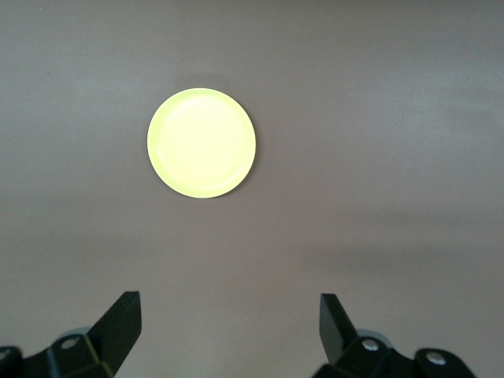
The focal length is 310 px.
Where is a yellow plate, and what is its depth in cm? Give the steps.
Position in the image: (200, 135)
Opposite edges: (201, 88), (201, 197)
Size in the image = 197 - 88 = 109 px
Real size ≈ 18.5 cm
Distance from the camera = focal length * real size / size in the image = 310 * 18.5 / 109 = 52.6 cm
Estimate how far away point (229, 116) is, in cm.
51.8
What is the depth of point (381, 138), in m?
0.525
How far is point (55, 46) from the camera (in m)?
0.512
